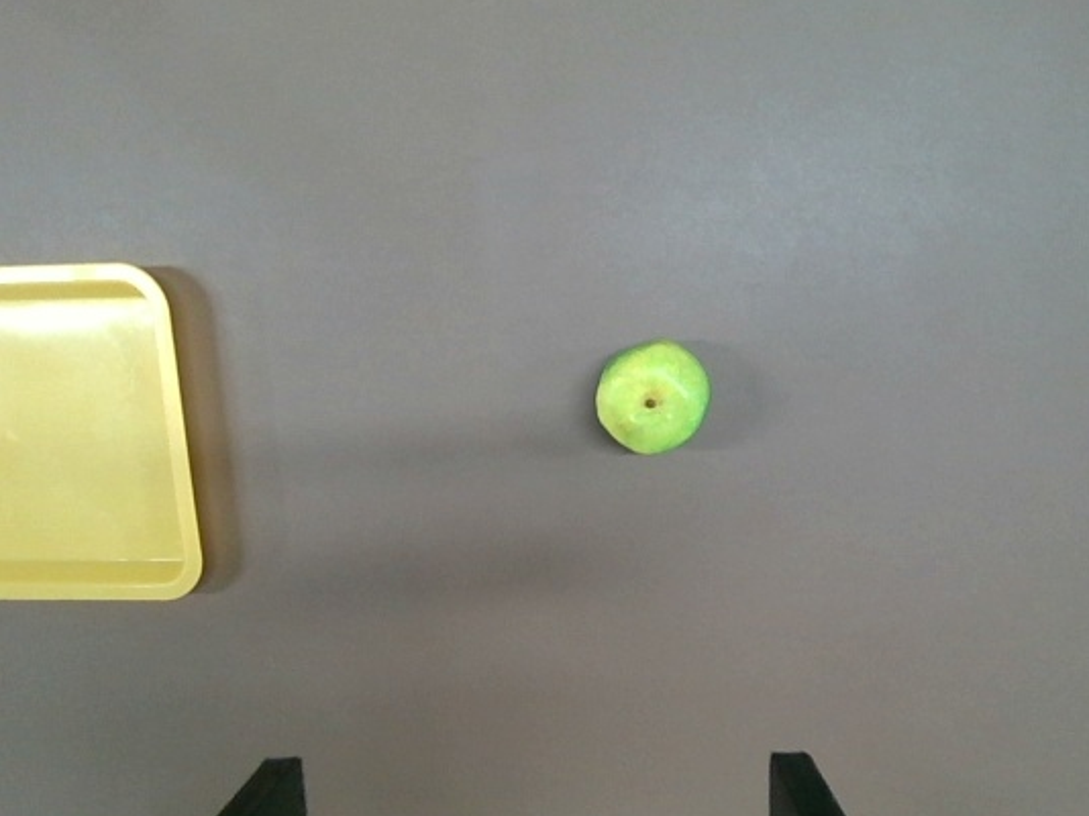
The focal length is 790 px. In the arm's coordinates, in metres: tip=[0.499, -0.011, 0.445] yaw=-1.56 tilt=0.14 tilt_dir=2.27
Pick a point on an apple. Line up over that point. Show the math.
Apple: at (655, 392)
Where the gripper would land: (635, 440)
Error right in the image: about 0.016 m
Error up in the image: about 0.043 m
Image right, in the arm's axes = (cos(yaw), sin(yaw)) = (cos(-1.56), sin(-1.56)) = (0.011, -1.000)
Image up, in the arm's axes = (-sin(yaw), cos(yaw)) = (1.000, 0.011)
Move = error right * image right + error up * image up = 0.016 * (0.011, -1.000) + 0.043 * (1.000, 0.011) = (0.043, -0.016) m
New position = tip + move = (0.499, -0.011) + (0.043, -0.016) = (0.542, -0.027) m
Distance to move = sqrt(0.043^2 + (-0.016)^2) = 0.046 m
Lined up before the move (within 0.02 m)? 0.046 >= 0.02, so no
